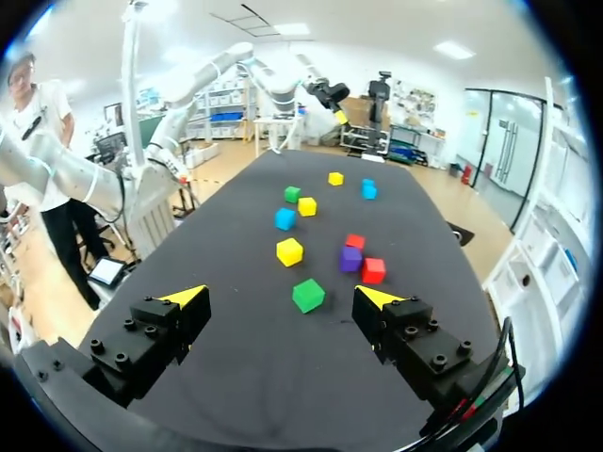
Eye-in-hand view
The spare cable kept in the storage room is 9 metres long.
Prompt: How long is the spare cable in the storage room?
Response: 9 metres

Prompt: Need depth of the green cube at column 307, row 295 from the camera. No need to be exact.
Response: Close to 24 cm.

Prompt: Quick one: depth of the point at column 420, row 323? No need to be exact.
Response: I'd estimate 6 cm.

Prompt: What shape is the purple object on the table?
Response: A cube

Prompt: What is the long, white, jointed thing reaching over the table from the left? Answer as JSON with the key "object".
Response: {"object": "robot arm"}

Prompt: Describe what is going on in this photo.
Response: A dark table in a bright, lab-like room has small green, yellow, blue, red and purple cubes scattered on it. A black gripper with yellow tips is open in the foreground, and a white robot arm reaches in from the left. A person in a white top stands at the left side of the room.

